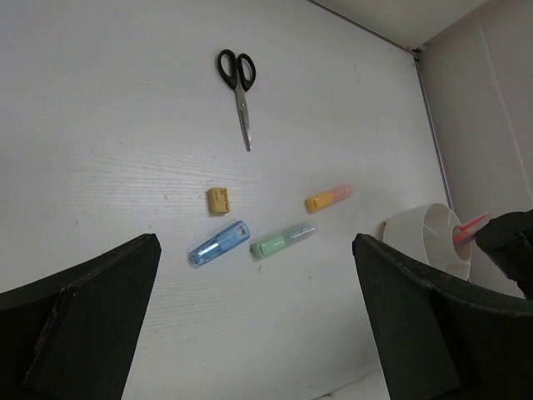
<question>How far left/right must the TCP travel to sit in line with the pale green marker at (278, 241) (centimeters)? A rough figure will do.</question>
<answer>Right: 2 cm.</answer>
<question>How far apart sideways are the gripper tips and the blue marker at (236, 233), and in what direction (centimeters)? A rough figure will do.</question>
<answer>Left: 4 cm.</answer>
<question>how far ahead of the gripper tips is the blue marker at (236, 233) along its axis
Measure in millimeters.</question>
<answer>151 mm.</answer>
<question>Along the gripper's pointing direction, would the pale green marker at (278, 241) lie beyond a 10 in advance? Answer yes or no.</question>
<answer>No.</answer>
